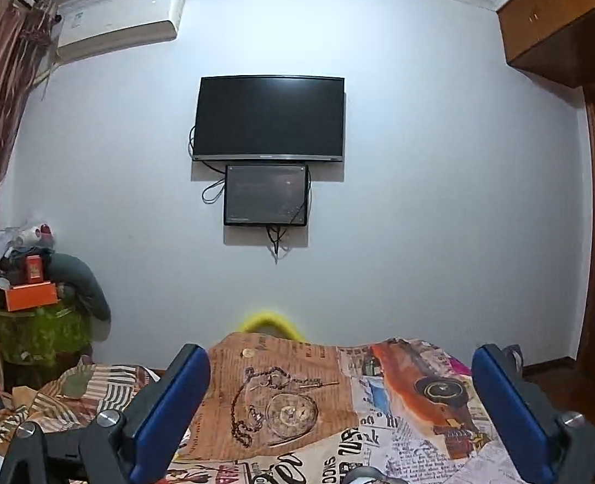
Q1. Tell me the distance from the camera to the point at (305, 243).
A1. Estimated at 1.67 m.

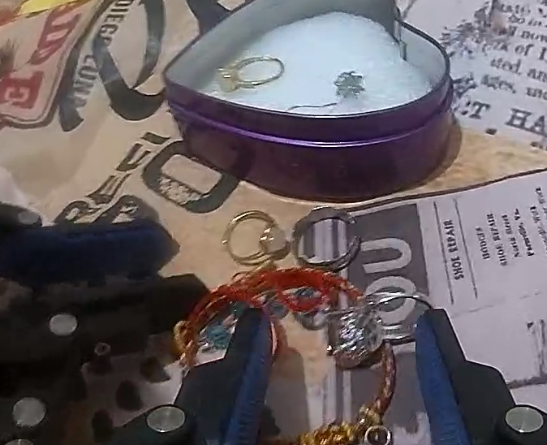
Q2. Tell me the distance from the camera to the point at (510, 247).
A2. Estimated at 0.14 m.

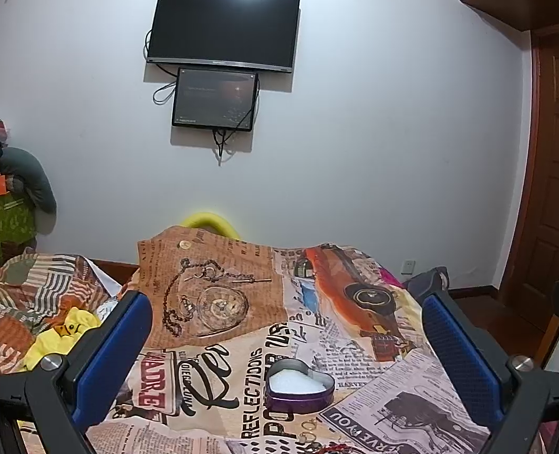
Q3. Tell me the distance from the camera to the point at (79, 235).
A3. Estimated at 1.58 m.

